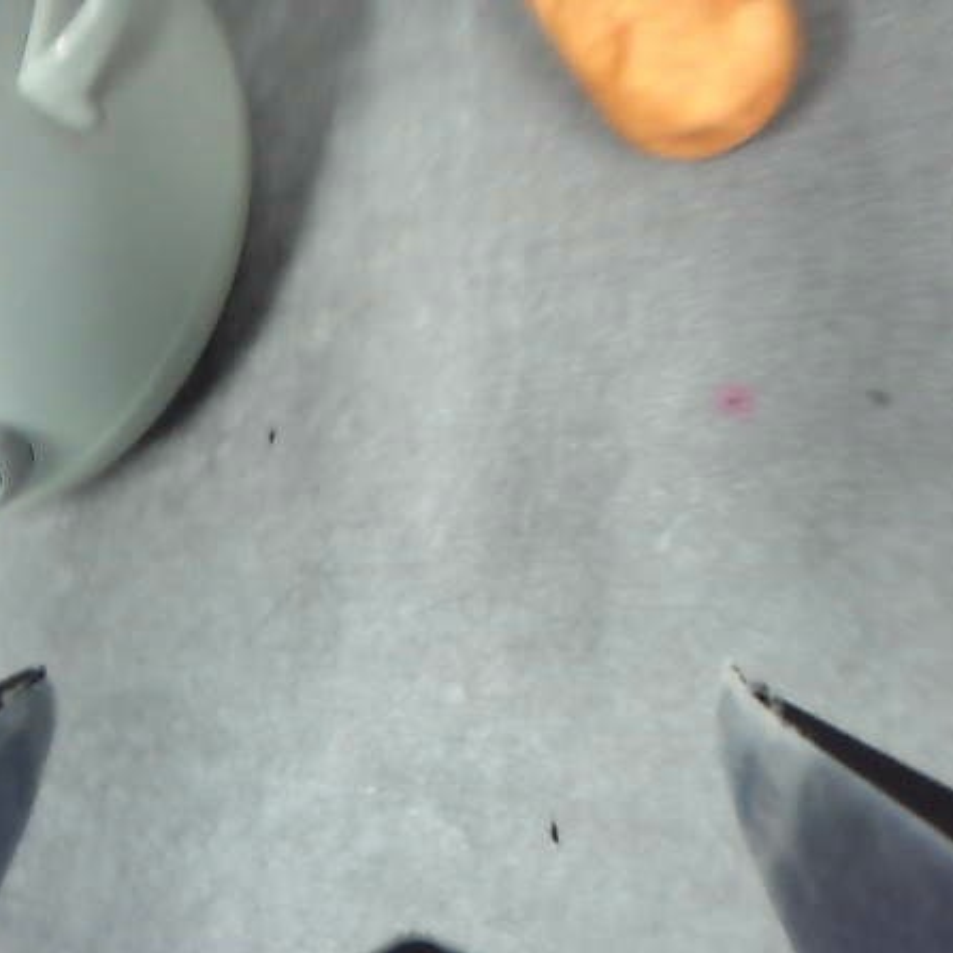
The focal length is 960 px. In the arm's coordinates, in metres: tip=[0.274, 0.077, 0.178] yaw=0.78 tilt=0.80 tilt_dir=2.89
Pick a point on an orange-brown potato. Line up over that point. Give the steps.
Orange-brown potato: at (689, 75)
Spot straight below the gripper: (683, 776)
Error right in the picture ~ 0.025 m
Error up in the picture ~ 0.179 m
Picture right, in the arm's axes = (cos(yaw), sin(yaw)) = (cos(0.78), sin(0.78)) = (0.711, 0.703)
Picture up, in the arm's axes = (-sin(yaw), cos(yaw)) = (-0.703, 0.711)
Move = error right * picture right + error up * picture up = 0.025 * (0.711, 0.703) + 0.179 * (-0.703, 0.711) = (-0.108, 0.145) m
New position = tip + move = (0.274, 0.077) + (-0.108, 0.145) = (0.166, 0.222) m
Length of the move = sqrt((-0.108)**2 + 0.145**2) = 0.181 m
Lined up before the move (within 0.02 m)? 0.181 >= 0.02, so no
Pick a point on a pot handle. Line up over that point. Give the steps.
Pot handle: at (62, 58)
Spot straight below the gripper: (683, 776)
Error right in the picture ~ -0.119 m
Error up in the picture ~ 0.177 m
Picture right, in the arm's axes = (cos(yaw), sin(yaw)) = (cos(0.78), sin(0.78)) = (0.711, 0.703)
Picture up, in the arm's axes = (-sin(yaw), cos(yaw)) = (-0.703, 0.711)
Move = error right * picture right + error up * picture up = -0.119 * (0.711, 0.703) + 0.177 * (-0.703, 0.711) = (-0.209, 0.042) m
New position = tip + move = (0.274, 0.077) + (-0.209, 0.042) = (0.065, 0.119) m
Length of the move = sqrt((-0.209)**2 + 0.042**2) = 0.213 m
Lined up before the move (within 0.02 m)? 0.213 >= 0.02, so no
